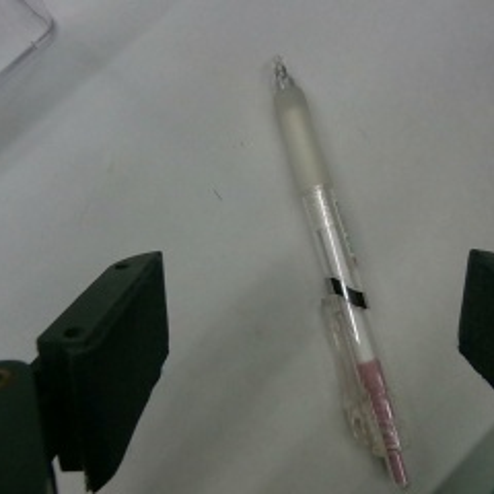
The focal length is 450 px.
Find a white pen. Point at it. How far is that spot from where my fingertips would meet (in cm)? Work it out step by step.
Where the fingertips would meet: pixel (320, 272), depth ≈ 11.2 cm
White pen: pixel (369, 408), depth ≈ 14.1 cm
Ahead = object depth − fingertip depth = 14.1 − 11.2 = 2.9 cm
Right of the fingertips ≈ 1.8 cm
Down from the fingertips ≈ 4.5 cm
Straight-line distance = √(ahead² + right² + down²) = √(2.9² + 1.8² + 4.5²) = 5.6 cm
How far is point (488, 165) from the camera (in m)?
0.165
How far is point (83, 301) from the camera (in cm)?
7.7
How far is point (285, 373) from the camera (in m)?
0.143
